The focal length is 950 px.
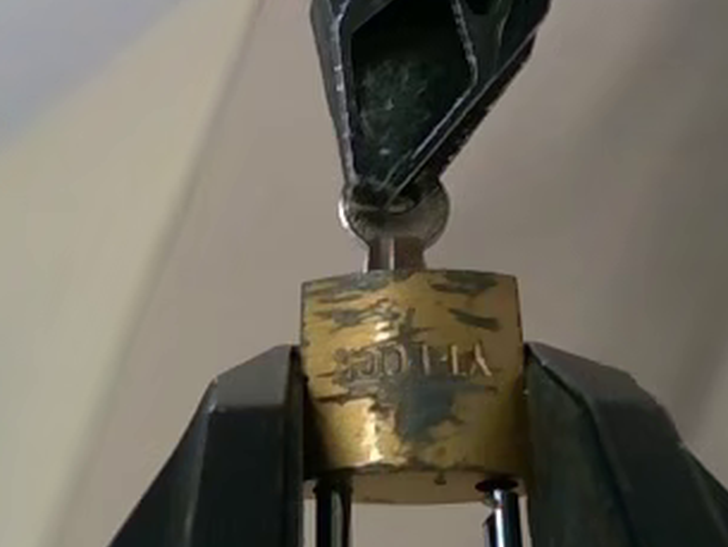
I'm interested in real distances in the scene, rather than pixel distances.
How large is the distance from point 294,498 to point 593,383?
3.0cm

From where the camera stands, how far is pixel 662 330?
197mm

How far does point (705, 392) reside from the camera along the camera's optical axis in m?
0.181

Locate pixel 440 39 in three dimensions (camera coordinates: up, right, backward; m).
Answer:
(0.025, 0.008, -0.101)

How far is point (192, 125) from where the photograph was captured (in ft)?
1.748

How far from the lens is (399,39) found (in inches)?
3.95

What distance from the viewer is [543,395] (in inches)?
3.51

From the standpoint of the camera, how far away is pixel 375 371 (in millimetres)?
92

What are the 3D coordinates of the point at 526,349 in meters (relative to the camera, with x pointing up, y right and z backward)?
(-0.008, 0.017, -0.097)

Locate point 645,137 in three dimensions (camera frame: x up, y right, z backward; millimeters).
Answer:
(34, 71, -242)

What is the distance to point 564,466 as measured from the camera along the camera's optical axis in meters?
0.081

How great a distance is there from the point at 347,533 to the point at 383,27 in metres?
0.052

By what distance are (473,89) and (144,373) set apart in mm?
286

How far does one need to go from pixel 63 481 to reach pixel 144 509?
0.989 ft

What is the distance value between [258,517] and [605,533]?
1.00 inches

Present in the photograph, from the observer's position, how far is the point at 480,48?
100 millimetres

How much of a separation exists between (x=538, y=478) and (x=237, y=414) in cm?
3.0

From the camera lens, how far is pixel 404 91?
0.325 ft
